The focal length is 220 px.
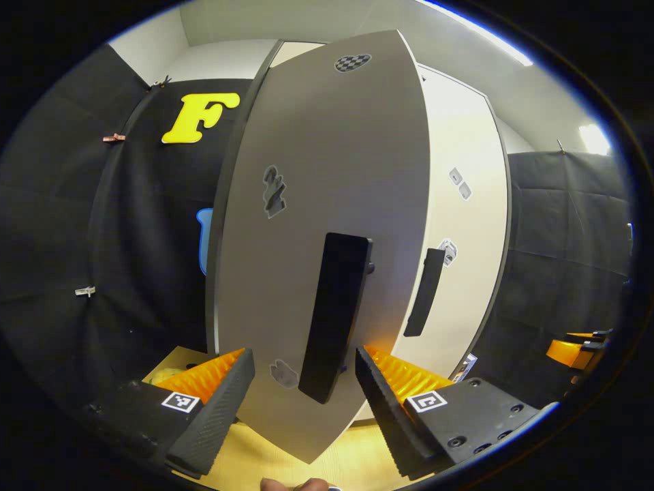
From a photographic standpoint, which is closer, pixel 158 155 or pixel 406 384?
pixel 406 384

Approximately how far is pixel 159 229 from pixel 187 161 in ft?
0.939

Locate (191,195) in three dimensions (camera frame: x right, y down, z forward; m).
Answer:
(-0.441, -0.191, 0.597)

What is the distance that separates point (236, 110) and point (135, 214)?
0.570 m

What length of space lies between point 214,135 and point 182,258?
498 mm

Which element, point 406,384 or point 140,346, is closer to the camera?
point 406,384

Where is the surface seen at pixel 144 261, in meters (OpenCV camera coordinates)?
(-0.642, 0.062, 0.569)

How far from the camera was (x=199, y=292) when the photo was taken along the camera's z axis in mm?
631

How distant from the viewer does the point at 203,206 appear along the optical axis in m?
0.610

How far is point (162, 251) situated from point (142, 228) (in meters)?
0.133

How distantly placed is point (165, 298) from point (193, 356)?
28.1 centimetres

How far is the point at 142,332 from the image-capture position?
575mm

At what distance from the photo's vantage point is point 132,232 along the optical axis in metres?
0.544

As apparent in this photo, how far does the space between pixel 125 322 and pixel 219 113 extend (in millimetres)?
1016

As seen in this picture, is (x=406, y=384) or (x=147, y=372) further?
(x=147, y=372)

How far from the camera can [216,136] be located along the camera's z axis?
59.7 cm

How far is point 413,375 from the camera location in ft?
0.308

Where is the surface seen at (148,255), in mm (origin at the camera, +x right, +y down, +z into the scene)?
(-621, 37, 573)

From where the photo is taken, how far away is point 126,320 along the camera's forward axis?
0.542 metres

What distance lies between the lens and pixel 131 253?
1.803 ft

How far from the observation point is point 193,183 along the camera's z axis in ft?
1.952
